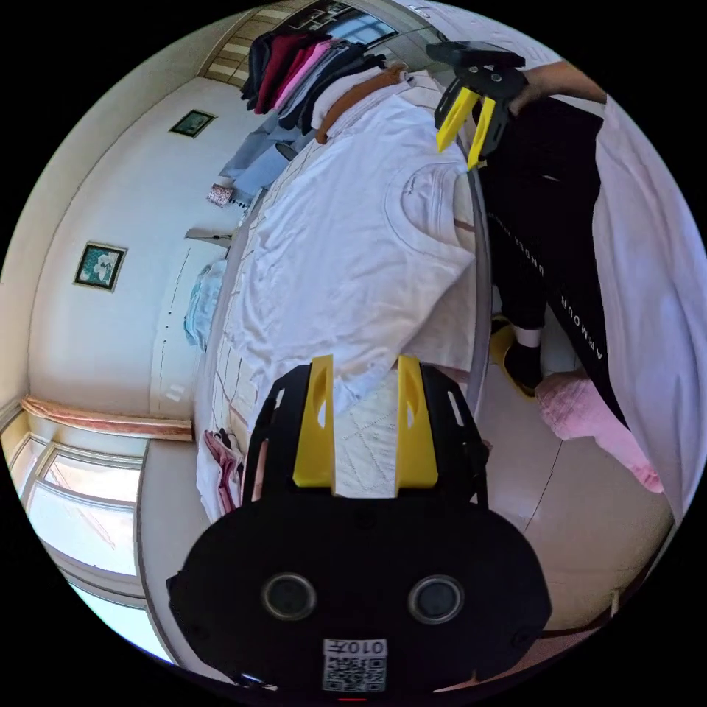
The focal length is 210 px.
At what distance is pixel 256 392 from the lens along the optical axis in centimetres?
41.7

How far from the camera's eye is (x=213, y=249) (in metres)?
1.68

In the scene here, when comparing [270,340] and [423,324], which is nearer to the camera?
[423,324]

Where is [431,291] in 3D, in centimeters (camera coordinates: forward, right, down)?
(18.9, 7.4, -6.8)

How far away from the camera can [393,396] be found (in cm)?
20.4

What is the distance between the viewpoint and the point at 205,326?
1458mm

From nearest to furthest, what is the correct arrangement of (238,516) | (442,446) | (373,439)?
(238,516) < (442,446) < (373,439)

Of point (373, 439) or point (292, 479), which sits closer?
point (292, 479)

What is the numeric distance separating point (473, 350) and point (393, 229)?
170mm

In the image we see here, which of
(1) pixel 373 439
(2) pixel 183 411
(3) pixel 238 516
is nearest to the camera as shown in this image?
(3) pixel 238 516

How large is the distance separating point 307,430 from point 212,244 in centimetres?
252.7

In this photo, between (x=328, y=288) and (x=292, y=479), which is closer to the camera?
(x=292, y=479)

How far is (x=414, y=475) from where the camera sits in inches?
2.45

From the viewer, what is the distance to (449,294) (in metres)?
0.21

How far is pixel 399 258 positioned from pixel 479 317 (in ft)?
0.39

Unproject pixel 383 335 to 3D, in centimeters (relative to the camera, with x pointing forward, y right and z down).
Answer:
(21.0, 2.7, -2.6)

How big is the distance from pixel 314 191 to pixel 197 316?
5.384 ft

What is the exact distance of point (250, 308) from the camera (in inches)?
21.82

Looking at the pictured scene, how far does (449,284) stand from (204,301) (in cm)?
193.4

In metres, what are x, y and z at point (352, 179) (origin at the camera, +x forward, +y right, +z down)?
(0.288, -0.008, -0.328)

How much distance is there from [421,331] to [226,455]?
0.50m

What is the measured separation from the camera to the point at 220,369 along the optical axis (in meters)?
0.80

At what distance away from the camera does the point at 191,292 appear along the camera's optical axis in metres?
1.62
